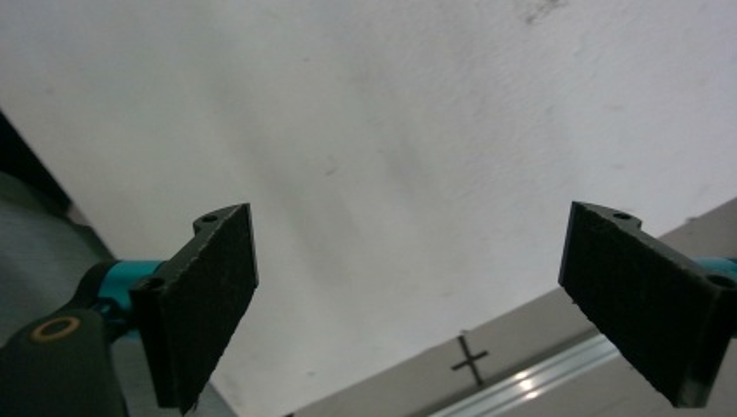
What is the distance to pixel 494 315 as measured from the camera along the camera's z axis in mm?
192

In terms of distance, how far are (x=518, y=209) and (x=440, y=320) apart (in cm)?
6.7

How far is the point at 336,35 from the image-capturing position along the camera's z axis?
0.490ft

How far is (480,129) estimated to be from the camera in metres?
0.167

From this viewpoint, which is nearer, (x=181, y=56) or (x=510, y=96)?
(x=181, y=56)

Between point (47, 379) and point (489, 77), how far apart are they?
0.166m

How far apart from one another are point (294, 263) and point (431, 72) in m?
0.102

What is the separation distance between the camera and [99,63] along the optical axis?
0.461 feet

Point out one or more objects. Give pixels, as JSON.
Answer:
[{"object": "black cross", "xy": [470, 357]}]

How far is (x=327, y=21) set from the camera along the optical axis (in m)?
0.147

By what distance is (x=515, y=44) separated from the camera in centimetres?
15.9

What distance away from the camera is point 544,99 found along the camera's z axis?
16.7 centimetres

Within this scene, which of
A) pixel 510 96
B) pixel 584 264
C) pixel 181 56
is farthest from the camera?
pixel 510 96

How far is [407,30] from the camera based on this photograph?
0.499ft

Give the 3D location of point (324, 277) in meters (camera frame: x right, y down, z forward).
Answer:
(-0.020, 0.032, 0.175)

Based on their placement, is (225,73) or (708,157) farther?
(708,157)

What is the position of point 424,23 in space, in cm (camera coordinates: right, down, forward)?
(2.3, -7.5, 15.2)

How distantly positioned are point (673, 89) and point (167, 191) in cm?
23.2
